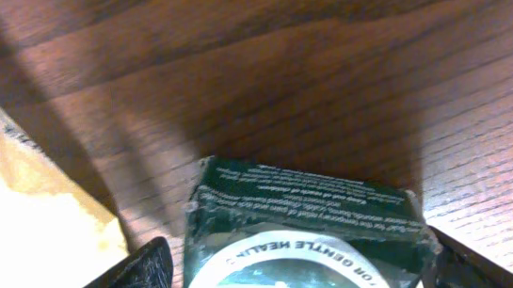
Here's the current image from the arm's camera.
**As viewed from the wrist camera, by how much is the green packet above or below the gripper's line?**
up by 0.023m

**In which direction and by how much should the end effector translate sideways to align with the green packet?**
right by 0.006m

